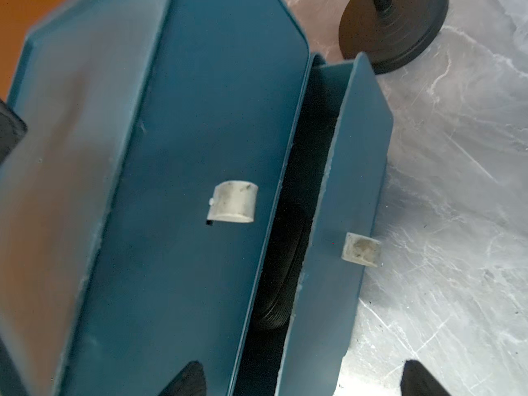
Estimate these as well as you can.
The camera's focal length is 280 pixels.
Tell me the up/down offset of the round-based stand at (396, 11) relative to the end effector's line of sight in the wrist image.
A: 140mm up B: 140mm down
A
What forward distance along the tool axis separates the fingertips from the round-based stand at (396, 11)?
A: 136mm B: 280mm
B
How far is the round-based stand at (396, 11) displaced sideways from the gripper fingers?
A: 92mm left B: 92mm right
B
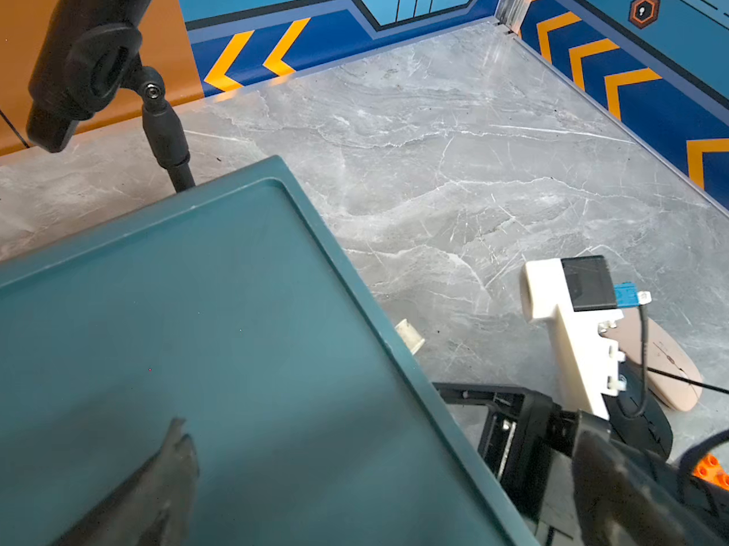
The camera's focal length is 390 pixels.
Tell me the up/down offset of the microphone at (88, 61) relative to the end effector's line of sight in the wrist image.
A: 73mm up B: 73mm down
A
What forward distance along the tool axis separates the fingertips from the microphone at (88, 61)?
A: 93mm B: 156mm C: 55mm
B
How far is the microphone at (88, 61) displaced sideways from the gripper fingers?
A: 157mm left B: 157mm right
A
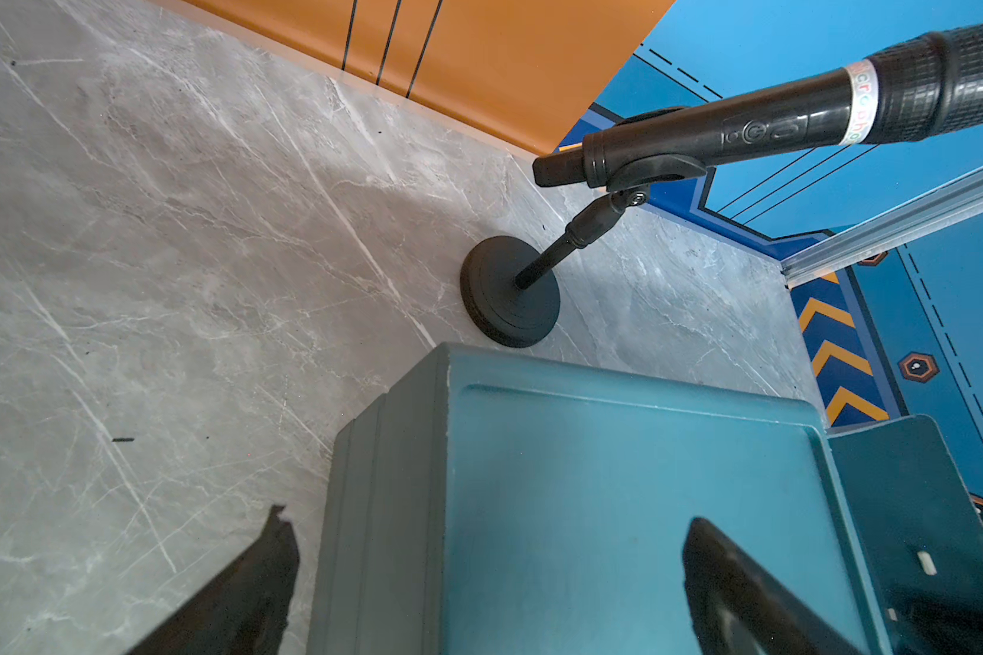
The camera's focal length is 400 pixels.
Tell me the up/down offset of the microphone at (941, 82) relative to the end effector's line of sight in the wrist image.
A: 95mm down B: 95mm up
B
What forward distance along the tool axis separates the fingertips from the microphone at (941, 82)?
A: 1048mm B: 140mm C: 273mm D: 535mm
B
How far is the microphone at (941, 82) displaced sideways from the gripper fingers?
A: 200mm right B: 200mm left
A
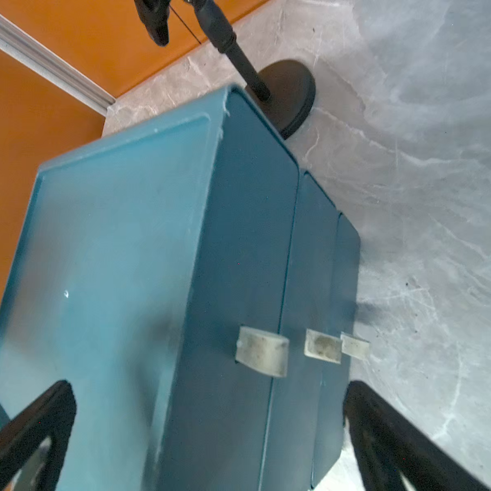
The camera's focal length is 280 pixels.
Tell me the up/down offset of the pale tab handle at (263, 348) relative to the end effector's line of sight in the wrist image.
8mm up
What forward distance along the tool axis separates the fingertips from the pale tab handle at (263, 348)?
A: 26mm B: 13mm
B
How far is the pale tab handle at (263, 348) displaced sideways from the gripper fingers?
19mm right
